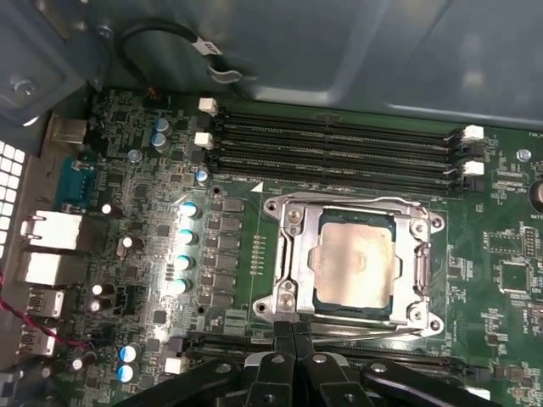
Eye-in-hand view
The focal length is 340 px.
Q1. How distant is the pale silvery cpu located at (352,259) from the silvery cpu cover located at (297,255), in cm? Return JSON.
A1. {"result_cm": 2.9}

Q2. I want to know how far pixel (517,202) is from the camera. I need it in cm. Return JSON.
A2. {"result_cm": 19.4}

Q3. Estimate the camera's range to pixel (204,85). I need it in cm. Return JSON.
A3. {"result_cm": 19.1}

